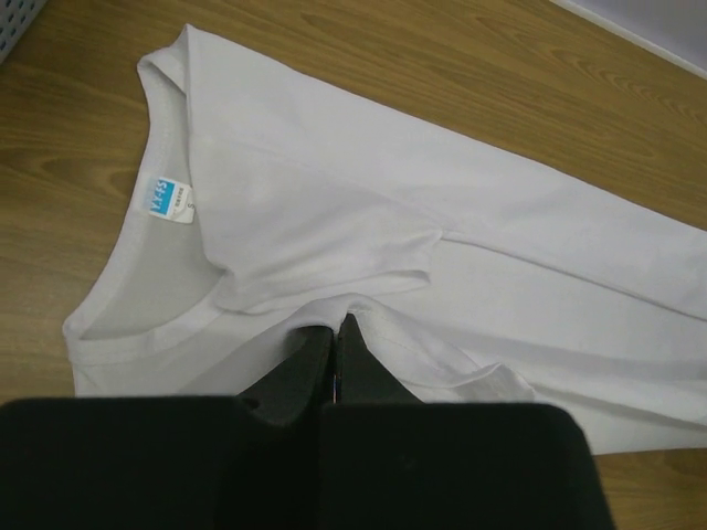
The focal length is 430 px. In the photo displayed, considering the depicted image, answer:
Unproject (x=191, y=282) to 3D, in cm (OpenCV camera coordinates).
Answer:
(-10.3, 0.7, 27.0)

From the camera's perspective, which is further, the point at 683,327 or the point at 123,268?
the point at 683,327

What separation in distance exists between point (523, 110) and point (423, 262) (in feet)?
0.641

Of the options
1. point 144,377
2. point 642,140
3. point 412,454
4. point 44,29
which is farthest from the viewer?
point 642,140

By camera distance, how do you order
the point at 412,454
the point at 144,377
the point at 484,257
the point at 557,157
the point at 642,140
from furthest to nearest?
the point at 642,140, the point at 557,157, the point at 484,257, the point at 144,377, the point at 412,454

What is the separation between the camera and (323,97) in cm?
33.0

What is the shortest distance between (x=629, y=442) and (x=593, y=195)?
223 mm

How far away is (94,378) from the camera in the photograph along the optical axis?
0.241m

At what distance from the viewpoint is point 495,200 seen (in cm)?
36.7

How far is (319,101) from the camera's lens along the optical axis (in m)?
0.328

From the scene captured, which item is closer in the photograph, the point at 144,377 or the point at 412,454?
the point at 412,454

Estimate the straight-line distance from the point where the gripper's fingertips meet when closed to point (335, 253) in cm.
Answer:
16.0

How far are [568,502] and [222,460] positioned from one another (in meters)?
0.026

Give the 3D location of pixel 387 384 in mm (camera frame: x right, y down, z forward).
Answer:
(6, 23, 86)

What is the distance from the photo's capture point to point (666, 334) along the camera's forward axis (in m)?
0.410

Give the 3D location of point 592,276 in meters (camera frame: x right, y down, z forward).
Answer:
(0.214, 0.006, 0.390)

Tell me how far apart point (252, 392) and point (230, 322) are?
20.0cm

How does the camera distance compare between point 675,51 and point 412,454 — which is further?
point 675,51

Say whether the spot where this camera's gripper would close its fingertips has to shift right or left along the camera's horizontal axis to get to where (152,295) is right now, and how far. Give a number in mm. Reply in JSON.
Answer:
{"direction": "left", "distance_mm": 117}

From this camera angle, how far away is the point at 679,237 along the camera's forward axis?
44.6 centimetres

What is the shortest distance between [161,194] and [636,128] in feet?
1.557

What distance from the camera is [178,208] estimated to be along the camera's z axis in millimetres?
274

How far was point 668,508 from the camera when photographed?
36.7cm

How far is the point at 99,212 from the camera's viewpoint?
10.22 inches

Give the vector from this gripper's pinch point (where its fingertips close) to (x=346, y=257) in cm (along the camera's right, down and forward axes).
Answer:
(-0.1, -2.8, 15.9)

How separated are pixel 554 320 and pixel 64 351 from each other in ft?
1.158

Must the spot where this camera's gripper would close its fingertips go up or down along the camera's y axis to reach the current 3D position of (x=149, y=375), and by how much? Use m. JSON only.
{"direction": "down", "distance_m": 0.043}
